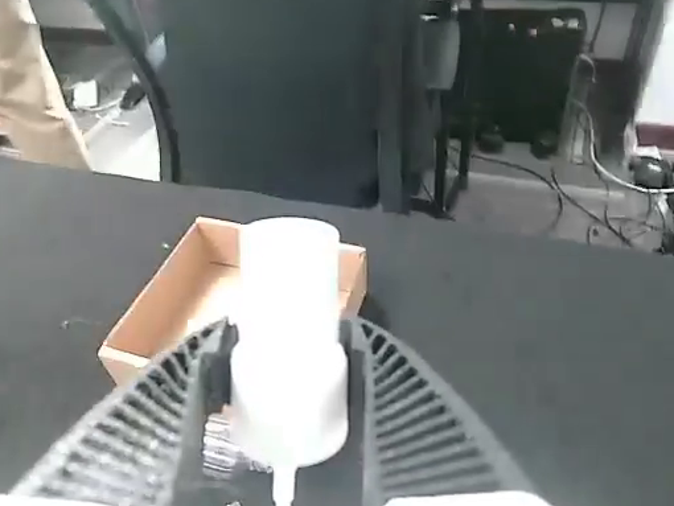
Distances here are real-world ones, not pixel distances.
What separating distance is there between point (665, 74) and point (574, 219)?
0.42 m

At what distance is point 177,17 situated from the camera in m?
0.64

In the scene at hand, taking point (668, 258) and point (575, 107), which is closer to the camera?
point (668, 258)

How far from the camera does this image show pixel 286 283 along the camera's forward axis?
115mm

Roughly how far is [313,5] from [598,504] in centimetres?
50.1

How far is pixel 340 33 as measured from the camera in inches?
25.09

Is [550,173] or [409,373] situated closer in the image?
[409,373]

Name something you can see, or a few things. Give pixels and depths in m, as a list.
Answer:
- box [161,289]: 0.452 m

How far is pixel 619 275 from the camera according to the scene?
17.96 inches

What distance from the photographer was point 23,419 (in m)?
0.42

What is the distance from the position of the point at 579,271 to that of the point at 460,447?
40.3 cm

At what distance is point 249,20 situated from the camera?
2.052ft

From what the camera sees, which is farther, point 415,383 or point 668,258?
point 668,258

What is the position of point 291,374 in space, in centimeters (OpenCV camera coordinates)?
(-0.9, 2.4, 11.9)

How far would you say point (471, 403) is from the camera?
0.40m

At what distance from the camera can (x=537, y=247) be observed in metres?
0.48

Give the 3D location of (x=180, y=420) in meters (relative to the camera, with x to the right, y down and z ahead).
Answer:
(-0.026, 0.028, 0.099)

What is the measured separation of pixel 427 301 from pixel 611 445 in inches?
5.91
